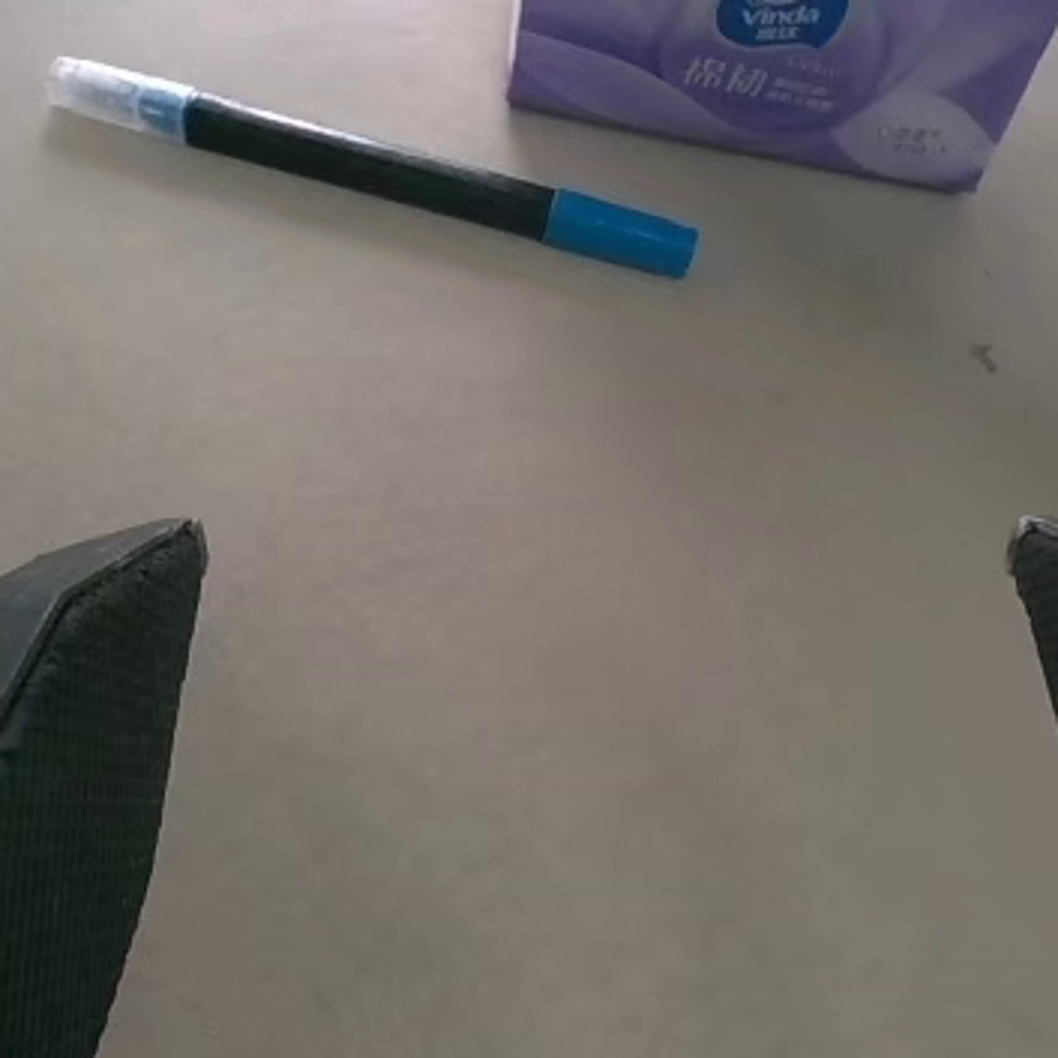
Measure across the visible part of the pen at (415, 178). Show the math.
True size ~ 13.2 cm
Edges: (48, 76), (689, 254)
Apparent size = sqrt((689 - 48)**2 + (254 - 76)**2) = 665 px
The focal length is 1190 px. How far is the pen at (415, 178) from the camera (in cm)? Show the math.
Distance from the camera = focal length * true size / apparent size = 1190 * 13.2 / 665 = 23.6 cm
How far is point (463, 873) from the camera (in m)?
0.154
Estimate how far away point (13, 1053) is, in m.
0.063
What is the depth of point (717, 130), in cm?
26.6
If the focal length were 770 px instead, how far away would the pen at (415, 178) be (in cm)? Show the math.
Distance from the camera = focal length * true size / apparent size = 770 * 13.2 / 665 = 15.3 cm
